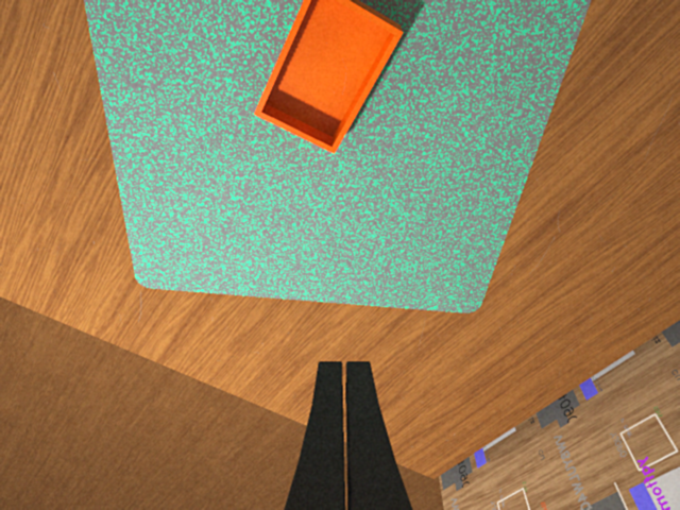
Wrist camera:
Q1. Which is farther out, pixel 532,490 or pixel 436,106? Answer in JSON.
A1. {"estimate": "pixel 532,490"}

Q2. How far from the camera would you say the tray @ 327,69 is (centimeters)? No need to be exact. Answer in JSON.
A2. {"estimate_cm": 40}

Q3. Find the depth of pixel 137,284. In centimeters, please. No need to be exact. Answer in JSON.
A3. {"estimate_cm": 54}

